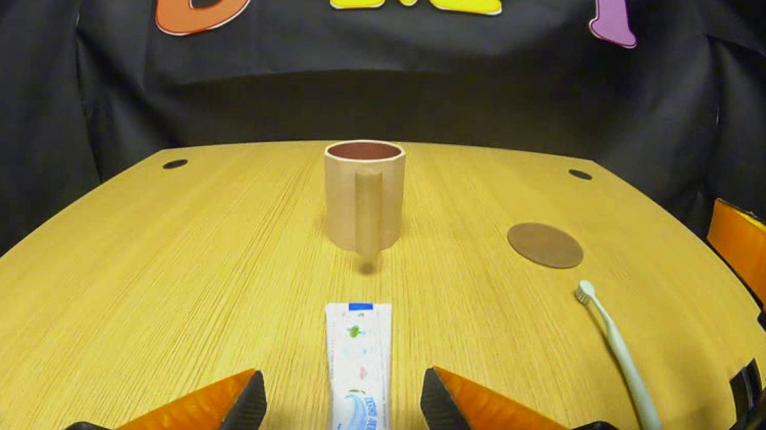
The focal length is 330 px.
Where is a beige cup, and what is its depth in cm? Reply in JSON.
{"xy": [377, 222], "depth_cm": 26.7}
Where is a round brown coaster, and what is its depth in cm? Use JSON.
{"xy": [541, 242], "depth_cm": 32.2}
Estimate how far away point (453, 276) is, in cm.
28.2
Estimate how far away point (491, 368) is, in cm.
19.4
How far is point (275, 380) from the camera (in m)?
0.192
